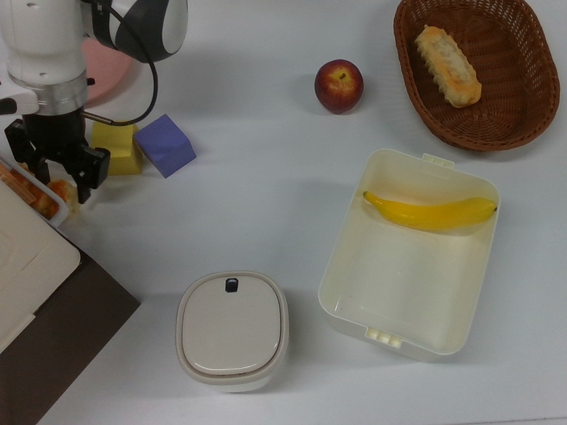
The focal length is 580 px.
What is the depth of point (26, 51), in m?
0.642
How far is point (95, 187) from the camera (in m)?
0.816
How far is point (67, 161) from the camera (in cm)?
78.7
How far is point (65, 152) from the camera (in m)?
0.783
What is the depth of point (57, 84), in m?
0.682
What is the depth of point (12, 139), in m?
0.795
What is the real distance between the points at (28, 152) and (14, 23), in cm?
25.6
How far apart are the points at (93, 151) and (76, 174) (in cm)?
4.5
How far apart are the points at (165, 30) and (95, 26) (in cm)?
8.5
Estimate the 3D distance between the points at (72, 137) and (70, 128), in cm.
1.7
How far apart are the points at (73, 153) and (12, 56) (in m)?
0.161
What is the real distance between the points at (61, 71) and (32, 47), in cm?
4.4
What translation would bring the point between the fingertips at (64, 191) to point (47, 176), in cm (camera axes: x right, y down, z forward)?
-2.5, -2.2, 0.1
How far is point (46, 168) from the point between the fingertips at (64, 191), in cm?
4.1
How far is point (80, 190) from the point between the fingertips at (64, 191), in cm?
4.6
